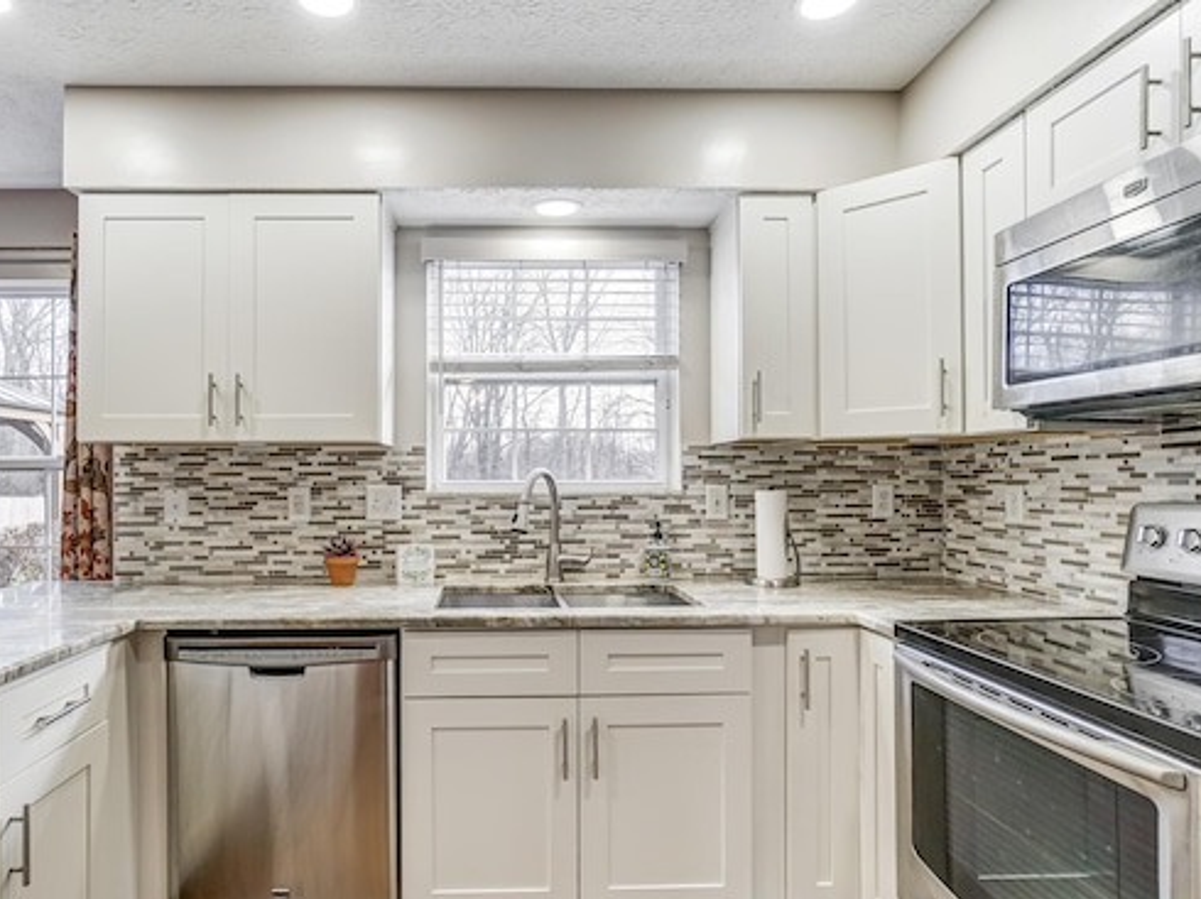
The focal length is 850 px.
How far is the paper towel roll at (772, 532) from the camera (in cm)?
263.9
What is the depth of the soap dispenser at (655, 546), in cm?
278.1
